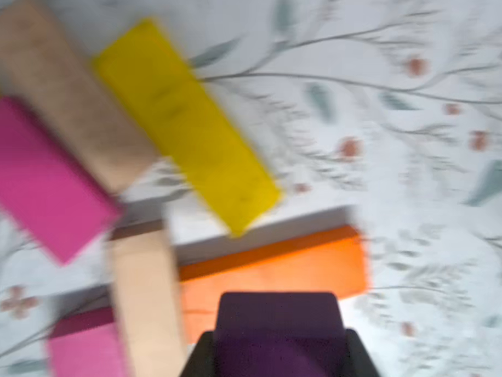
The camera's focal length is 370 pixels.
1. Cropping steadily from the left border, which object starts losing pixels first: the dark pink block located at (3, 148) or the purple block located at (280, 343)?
The dark pink block
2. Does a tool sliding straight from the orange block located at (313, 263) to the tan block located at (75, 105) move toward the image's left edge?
Yes
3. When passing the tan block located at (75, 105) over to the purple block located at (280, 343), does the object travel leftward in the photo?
No
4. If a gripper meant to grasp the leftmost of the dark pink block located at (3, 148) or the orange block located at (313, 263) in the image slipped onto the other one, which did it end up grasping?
The orange block
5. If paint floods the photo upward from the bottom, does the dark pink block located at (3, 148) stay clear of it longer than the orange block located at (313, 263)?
Yes
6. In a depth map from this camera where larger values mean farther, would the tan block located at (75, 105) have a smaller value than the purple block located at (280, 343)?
No
